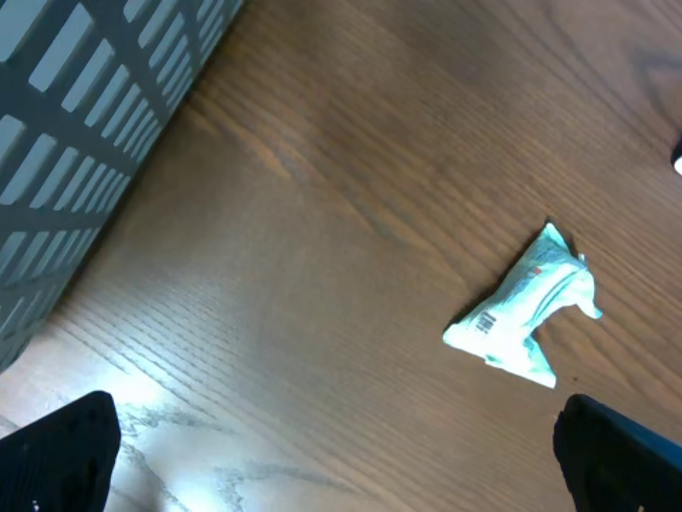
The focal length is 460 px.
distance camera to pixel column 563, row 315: 39.0 cm
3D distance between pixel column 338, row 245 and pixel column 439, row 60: 16.9 cm
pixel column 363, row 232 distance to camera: 35.9 cm
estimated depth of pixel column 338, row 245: 35.6 cm
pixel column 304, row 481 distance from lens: 35.3 cm
